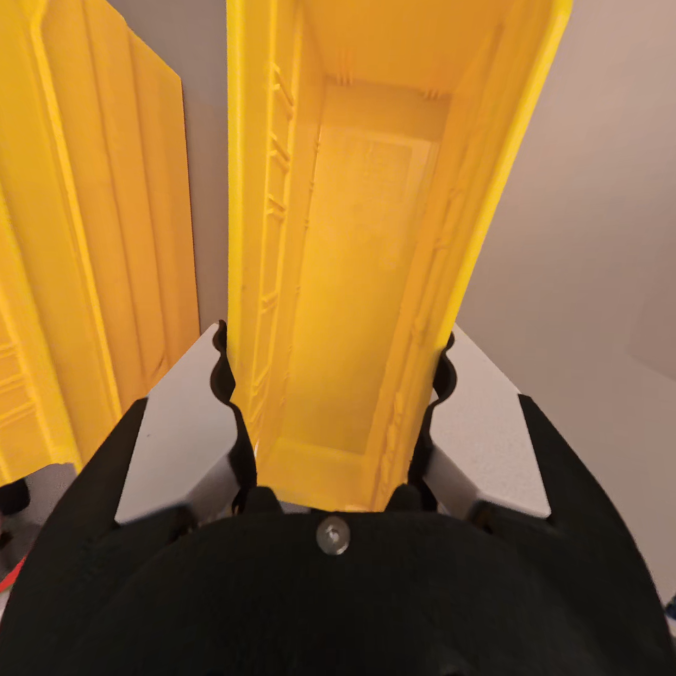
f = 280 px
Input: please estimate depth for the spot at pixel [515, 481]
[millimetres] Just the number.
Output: 62
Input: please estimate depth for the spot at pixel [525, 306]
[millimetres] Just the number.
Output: 209
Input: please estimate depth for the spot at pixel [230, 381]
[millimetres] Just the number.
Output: 105
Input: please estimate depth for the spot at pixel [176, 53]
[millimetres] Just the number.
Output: 184
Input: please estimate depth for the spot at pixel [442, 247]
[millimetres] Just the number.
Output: 134
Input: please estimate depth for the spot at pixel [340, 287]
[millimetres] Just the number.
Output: 210
